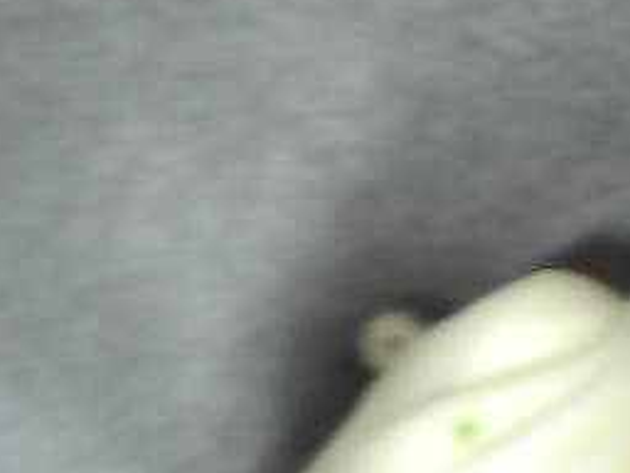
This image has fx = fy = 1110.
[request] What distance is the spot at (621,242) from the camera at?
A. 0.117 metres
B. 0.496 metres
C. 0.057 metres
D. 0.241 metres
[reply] A
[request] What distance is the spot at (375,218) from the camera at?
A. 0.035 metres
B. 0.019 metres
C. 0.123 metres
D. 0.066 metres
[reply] C
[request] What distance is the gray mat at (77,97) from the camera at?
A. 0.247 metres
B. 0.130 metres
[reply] B
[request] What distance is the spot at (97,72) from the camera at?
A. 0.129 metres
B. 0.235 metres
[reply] A
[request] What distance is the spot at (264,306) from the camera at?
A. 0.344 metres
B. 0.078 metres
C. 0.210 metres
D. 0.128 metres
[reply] D
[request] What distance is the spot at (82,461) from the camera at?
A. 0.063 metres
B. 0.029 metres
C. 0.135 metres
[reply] C
